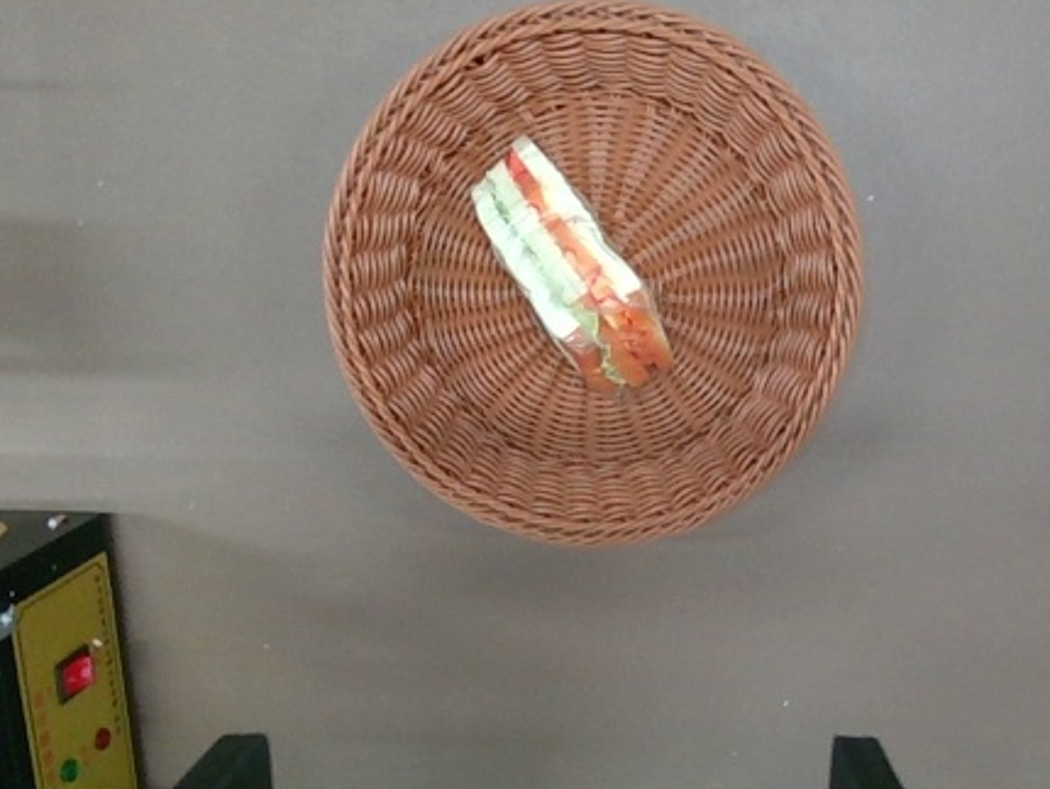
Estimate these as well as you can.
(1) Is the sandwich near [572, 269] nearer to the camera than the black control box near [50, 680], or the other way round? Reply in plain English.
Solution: For the black control box near [50, 680] versus the sandwich near [572, 269], closer to the camera is the sandwich.
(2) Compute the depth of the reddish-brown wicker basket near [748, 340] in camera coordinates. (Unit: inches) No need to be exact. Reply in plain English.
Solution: Measured from the camera, the reddish-brown wicker basket near [748, 340] is 22 inches away.
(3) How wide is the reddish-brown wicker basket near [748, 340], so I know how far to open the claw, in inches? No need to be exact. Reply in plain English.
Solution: To fit around the reddish-brown wicker basket near [748, 340], the fingers should spread 11 inches.
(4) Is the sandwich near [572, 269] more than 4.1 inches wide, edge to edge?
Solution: No.
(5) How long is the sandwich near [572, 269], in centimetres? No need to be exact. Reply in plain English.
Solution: In real life, the sandwich near [572, 269] is about 14 centimetres long.
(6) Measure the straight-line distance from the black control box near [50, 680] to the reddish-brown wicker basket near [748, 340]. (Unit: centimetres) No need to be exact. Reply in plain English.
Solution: Between the black control box near [50, 680] and the reddish-brown wicker basket near [748, 340], the distance is 46 centimetres.
